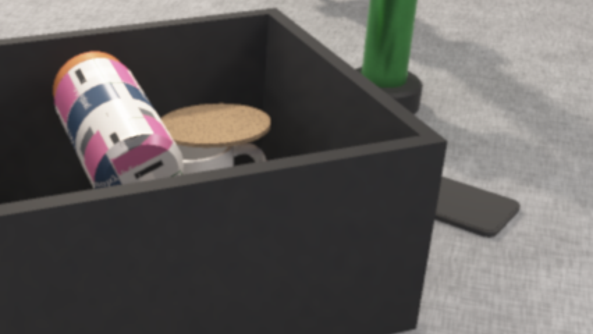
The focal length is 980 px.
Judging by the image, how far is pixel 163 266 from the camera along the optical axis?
661 millimetres

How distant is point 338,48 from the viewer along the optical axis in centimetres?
133.8

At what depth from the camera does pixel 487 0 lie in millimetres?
1543

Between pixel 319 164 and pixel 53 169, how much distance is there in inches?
13.34

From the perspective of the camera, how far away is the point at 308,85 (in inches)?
34.76

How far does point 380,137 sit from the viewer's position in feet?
2.554

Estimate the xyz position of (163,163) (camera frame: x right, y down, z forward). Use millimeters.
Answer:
(-102, -3, 748)

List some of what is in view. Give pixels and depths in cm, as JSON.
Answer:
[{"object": "coaster", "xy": [216, 125], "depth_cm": 85.3}, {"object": "jar", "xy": [113, 123], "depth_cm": 74.5}]

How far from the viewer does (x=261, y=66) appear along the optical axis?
96.1 cm

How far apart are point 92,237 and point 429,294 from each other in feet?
1.097

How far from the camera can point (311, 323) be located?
2.448 feet

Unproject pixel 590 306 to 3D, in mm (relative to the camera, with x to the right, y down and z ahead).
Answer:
(245, 118, 846)

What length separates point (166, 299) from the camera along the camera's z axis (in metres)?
0.675
